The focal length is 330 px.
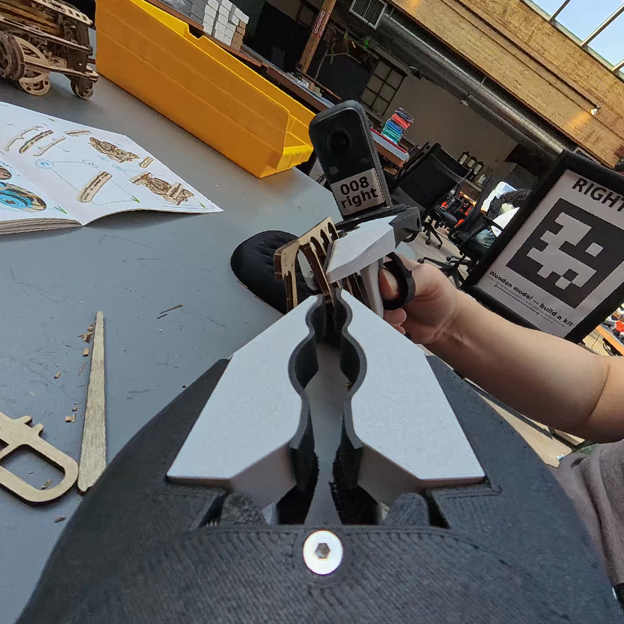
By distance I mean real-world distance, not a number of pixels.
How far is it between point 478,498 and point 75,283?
220 millimetres

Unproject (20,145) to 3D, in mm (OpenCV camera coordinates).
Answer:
(-209, -120, 258)

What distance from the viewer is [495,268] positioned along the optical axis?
2.241 feet

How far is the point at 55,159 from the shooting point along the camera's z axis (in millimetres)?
264

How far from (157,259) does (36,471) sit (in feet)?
0.52

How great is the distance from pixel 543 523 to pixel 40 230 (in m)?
0.28

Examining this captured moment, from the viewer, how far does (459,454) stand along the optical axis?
6.5 centimetres

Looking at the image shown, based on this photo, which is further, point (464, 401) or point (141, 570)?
point (464, 401)

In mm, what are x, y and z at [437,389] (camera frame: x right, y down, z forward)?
(32, 20, 81)

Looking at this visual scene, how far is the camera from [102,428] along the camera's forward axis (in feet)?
0.47

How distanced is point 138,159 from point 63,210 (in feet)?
0.46

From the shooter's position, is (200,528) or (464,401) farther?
(464,401)

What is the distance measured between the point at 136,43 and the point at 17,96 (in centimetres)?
20.5

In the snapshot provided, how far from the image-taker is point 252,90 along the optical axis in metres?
0.45

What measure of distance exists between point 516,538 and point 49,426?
6.40 inches

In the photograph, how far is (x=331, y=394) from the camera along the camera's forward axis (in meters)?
0.23

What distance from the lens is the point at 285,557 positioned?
4.9 cm

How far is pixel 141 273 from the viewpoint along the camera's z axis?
0.23 meters

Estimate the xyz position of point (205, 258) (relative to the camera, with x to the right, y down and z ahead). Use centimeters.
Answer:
(-8.6, -4.3, 28.1)

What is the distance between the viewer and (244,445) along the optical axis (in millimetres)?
71
